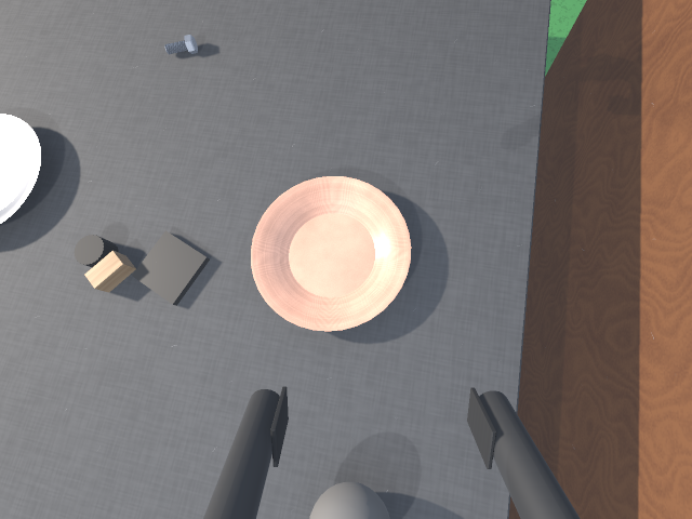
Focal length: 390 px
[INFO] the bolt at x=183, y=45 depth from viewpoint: 48.6 centimeters
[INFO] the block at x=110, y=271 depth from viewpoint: 40.2 centimeters
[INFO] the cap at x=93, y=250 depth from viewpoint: 40.9 centimeters
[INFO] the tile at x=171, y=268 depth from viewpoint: 41.1 centimeters
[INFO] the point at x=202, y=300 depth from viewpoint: 40.7 centimeters
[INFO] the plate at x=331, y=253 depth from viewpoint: 40.2 centimeters
